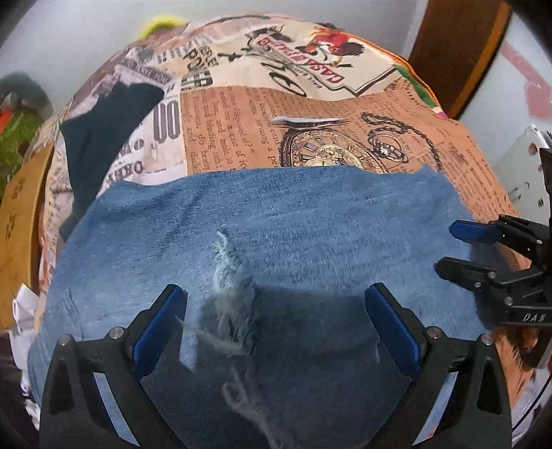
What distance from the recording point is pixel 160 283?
117mm

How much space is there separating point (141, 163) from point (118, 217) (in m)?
0.067

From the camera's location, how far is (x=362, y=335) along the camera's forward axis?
0.327ft

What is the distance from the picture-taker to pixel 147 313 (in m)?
0.075

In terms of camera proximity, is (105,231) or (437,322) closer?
(437,322)

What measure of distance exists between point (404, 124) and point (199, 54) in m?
0.459

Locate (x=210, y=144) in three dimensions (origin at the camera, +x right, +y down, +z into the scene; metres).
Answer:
(-0.067, -0.081, 0.205)

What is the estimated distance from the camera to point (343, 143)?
248 mm

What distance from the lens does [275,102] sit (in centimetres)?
24.6

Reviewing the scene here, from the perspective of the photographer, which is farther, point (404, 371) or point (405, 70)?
point (405, 70)

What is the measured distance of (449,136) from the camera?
23.0 cm

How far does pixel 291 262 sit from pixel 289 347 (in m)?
0.048

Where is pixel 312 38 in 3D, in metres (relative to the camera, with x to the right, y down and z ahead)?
(0.089, -0.449, 0.379)

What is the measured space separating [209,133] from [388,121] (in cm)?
25.5

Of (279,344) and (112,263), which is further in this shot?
(112,263)

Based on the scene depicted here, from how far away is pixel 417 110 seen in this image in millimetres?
284

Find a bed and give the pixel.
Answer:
(462, 162)

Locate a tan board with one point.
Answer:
(15, 216)

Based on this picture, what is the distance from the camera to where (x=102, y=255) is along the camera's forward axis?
126 mm
